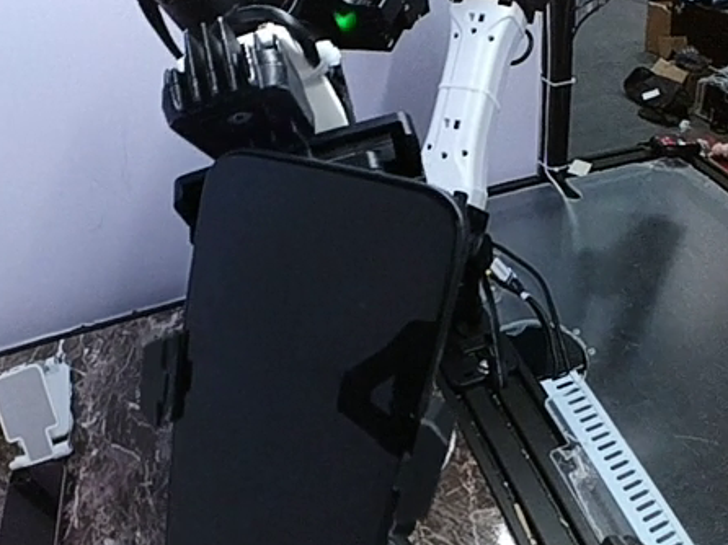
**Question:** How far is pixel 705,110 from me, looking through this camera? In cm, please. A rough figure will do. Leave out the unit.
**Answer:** 268

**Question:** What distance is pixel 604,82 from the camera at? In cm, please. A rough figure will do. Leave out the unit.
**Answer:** 307

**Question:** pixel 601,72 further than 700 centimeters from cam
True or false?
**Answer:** False

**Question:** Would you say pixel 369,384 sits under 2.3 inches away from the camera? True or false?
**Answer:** False

